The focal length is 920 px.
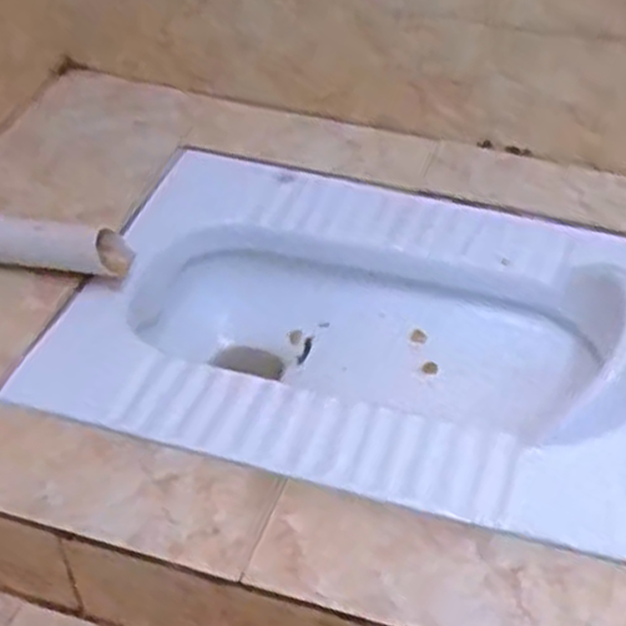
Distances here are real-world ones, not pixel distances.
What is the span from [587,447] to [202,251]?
479 mm

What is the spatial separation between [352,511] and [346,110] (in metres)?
0.589

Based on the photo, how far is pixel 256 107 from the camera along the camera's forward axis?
1134mm

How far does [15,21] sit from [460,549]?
0.839 m

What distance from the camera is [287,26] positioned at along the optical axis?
3.640ft

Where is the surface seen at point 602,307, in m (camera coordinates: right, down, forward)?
(0.303, -0.006, 0.949)

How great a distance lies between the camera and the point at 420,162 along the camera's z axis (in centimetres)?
113.3

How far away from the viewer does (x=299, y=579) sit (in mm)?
731

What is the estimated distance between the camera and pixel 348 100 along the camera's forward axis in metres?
1.154

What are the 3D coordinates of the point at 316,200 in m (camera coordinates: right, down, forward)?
(0.004, -0.127, 1.047)

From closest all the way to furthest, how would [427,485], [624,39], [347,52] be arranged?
[427,485], [624,39], [347,52]

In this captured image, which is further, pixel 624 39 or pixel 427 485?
pixel 624 39

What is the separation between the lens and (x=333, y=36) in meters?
1.095

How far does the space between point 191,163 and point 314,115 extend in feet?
0.568

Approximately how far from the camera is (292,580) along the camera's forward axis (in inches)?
28.83

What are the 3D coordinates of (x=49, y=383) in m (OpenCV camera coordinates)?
(-0.249, 0.067, 0.881)

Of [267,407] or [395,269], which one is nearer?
[267,407]

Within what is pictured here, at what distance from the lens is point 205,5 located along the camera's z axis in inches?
44.63

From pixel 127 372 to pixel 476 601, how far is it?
39.8 cm

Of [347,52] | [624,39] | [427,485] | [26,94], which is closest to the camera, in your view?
[427,485]

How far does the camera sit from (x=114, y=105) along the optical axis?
3.846ft

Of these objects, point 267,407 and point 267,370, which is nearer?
point 267,407

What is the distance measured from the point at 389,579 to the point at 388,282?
0.406 meters
